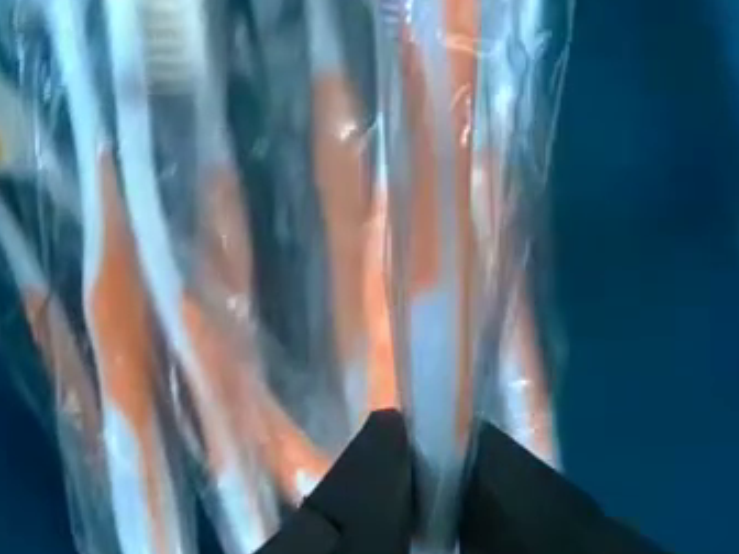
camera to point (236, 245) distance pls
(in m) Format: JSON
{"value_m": 0.140}
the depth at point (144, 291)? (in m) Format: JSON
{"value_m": 0.139}
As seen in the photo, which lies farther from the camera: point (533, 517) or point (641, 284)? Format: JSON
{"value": "point (641, 284)"}
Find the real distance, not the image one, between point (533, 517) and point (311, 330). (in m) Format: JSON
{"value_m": 0.078}
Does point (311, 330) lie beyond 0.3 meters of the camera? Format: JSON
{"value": false}
